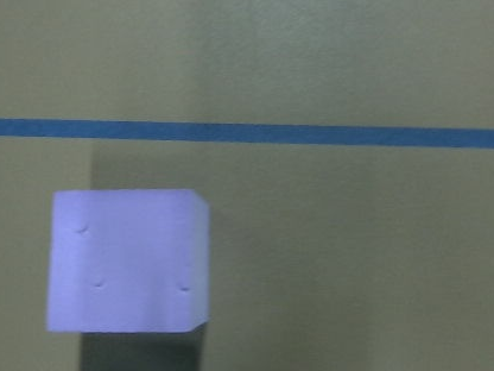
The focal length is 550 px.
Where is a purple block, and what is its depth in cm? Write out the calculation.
Location: (128, 247)
Edges: (128, 190), (128, 332)
Span in the image = 332 - 190 = 142 px
Physical span ≈ 6.1 cm
Depth = focal length × physical span / span in the image = 550 × 6.1 / 142 = 23.6 cm
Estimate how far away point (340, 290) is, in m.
0.291
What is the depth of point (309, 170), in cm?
29.9
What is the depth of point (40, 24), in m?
0.319
